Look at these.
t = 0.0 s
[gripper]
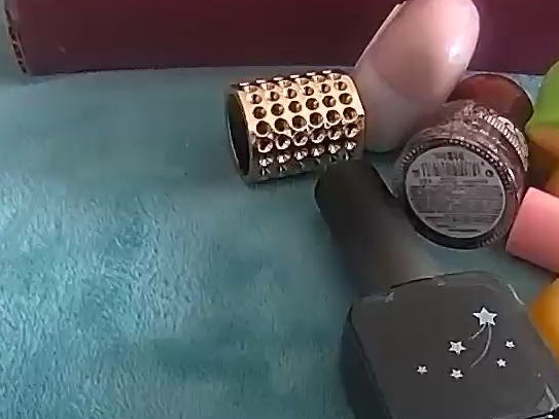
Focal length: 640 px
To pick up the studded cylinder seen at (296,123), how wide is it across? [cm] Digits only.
2.4
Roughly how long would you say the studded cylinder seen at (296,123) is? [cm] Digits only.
3.4
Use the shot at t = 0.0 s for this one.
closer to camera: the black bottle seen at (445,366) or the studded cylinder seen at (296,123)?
black bottle
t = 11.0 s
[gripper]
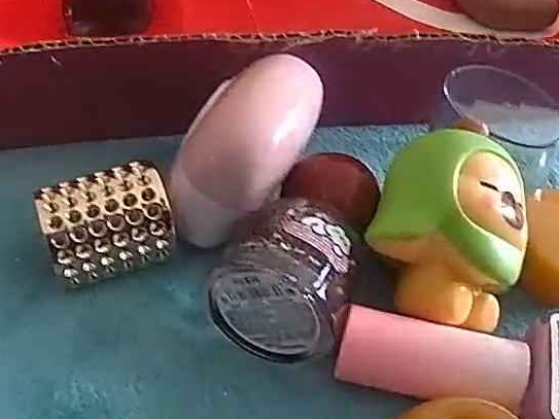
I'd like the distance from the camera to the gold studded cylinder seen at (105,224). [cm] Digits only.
14.1
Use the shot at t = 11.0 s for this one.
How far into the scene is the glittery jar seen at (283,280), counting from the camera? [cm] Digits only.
12.8
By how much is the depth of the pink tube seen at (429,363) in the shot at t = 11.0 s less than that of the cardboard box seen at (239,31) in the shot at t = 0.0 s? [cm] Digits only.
6.0
